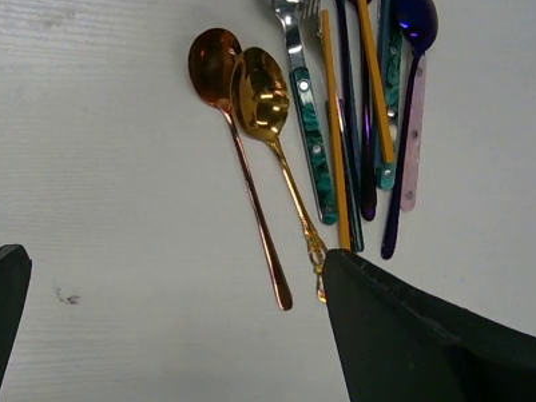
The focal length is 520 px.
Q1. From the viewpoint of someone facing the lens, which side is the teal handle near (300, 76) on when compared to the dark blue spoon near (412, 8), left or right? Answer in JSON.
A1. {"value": "right"}

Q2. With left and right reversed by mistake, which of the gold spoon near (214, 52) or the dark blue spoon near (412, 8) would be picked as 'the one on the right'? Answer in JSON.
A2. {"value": "the gold spoon"}

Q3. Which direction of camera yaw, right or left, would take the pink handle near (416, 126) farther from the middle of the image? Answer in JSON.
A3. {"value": "left"}

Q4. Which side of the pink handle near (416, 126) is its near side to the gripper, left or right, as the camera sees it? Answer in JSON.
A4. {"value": "left"}

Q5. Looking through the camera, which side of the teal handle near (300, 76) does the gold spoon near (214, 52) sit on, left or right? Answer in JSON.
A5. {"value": "left"}

